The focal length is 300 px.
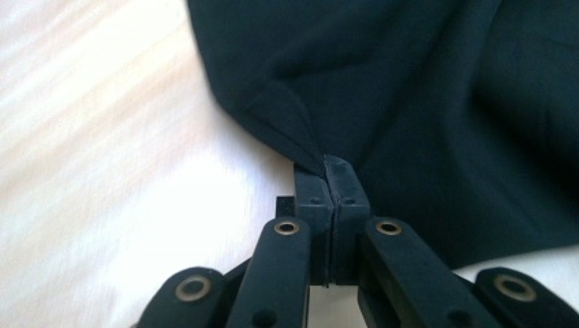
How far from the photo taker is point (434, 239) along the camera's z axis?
0.096 meters

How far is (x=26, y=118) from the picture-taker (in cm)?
13.1

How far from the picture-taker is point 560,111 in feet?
0.309

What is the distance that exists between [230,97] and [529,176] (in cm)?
10.9

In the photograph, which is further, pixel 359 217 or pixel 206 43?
pixel 206 43

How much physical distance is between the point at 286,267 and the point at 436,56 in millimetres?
101

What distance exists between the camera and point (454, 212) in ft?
0.314

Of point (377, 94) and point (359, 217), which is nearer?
point (359, 217)

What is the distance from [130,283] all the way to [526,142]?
0.151 meters

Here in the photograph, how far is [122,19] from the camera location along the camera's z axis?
14.7 cm

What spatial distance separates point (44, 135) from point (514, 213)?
0.184 meters

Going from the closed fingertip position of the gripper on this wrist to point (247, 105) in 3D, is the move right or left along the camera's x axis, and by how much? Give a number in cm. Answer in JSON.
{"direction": "left", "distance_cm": 2.6}

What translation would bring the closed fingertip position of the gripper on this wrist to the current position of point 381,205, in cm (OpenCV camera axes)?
(2.2, 0.8, -0.9)

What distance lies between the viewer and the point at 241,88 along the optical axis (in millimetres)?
118

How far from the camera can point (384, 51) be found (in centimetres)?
12.1

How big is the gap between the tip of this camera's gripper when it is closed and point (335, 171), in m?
0.017

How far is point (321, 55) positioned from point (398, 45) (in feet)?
0.105

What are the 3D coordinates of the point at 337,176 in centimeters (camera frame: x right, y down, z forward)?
(1.6, 0.4, 9.3)

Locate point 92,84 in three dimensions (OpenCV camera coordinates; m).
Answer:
(-0.091, -0.037, 0.136)

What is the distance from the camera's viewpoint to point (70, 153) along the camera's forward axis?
126 mm

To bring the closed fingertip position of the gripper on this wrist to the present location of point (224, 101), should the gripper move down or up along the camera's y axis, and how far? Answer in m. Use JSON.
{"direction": "up", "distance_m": 0.031}

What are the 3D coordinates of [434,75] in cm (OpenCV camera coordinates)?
(5.5, -3.3, 11.0)

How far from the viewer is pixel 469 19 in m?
0.113

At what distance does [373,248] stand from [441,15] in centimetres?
10.5
